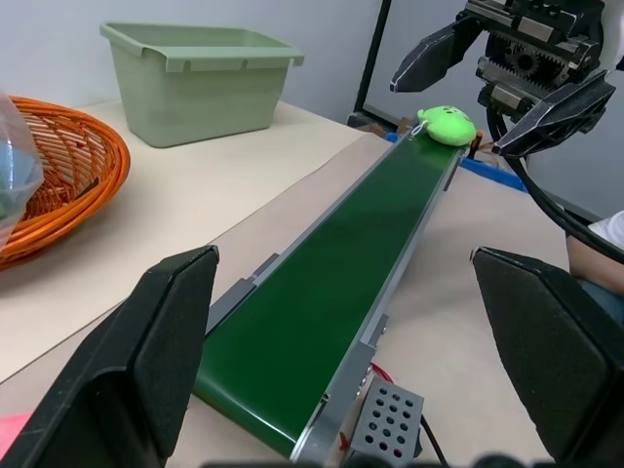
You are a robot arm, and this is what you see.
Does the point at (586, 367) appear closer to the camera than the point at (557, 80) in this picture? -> Yes
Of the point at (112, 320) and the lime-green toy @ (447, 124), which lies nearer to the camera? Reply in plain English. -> It's the point at (112, 320).
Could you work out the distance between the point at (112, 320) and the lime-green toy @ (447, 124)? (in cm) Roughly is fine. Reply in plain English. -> Best guess: 61cm.
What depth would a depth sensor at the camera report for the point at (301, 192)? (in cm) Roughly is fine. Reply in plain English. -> 54cm from the camera.
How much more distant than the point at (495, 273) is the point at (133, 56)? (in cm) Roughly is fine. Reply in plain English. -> 39cm, approximately.
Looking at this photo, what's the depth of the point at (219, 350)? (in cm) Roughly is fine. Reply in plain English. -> Depth: 22cm.
